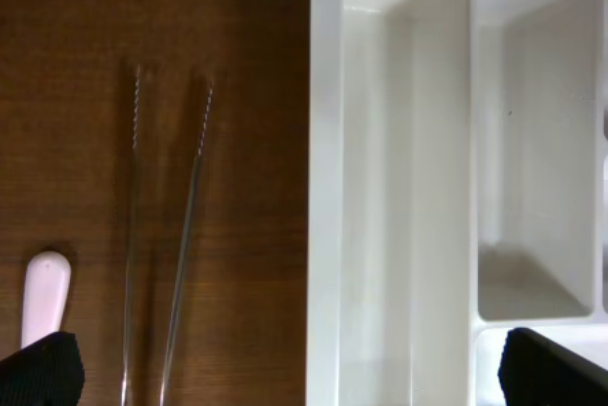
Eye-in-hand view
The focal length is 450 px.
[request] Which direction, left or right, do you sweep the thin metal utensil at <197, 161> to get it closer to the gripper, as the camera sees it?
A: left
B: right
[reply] B
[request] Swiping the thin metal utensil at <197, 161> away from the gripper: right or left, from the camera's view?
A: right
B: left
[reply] B
